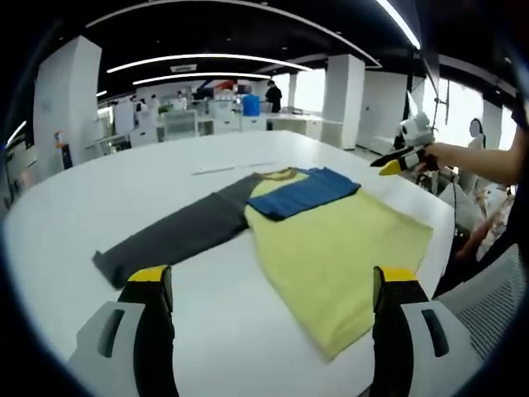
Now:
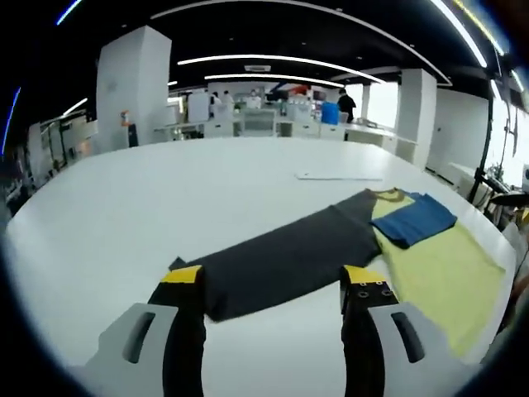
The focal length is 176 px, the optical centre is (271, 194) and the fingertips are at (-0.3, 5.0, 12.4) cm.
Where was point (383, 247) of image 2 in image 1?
[248, 222]
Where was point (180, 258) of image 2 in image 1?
[98, 251]
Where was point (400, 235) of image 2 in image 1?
[275, 209]
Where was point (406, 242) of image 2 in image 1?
[279, 215]
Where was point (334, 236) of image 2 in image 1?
[207, 217]
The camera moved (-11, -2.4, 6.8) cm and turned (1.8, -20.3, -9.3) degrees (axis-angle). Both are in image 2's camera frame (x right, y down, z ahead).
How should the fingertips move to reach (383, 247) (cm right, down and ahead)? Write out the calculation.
In image 1: (248, 222)
Lens distortion: too large to triangulate
Estimated depth: about 22.1 cm
Right of the camera: about 17.0 cm
Down from the camera: about 8.2 cm
Offset = (right, down, depth) - fingertips = (17.0, 8.2, 22.1) - (-0.3, 5.0, 12.4) = (17.3, 3.2, 9.7) cm
Would the fingertips close on that exact spot? no
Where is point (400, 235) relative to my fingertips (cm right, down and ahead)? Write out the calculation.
In image 1: (275, 209)
Lens distortion: too large to triangulate
Estimated depth: about 24.4 cm
Right of the camera: about 22.8 cm
Down from the camera: about 7.2 cm
Offset = (right, down, depth) - fingertips = (22.8, 7.2, 24.4) - (-0.3, 5.0, 12.4) = (23.1, 2.2, 12.0) cm
Would the fingertips close on that exact spot? no
